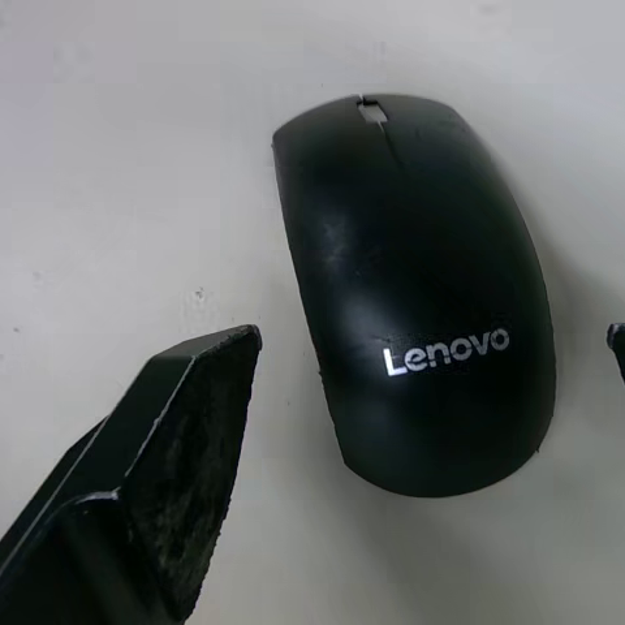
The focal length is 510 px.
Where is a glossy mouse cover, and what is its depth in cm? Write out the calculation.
Pixel: (422, 289)
Opposite edges: (308, 319), (538, 262)
Size in pixels = √((538 − 308)² + (319 − 262)²) = 237 px
Physical size ≈ 5.5 cm
Depth = focal length × physical size ÷ size in pixels = 510 × 5.5 ÷ 237 = 11.8 cm
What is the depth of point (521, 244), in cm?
12.0
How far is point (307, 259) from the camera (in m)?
0.120
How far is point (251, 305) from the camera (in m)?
0.130
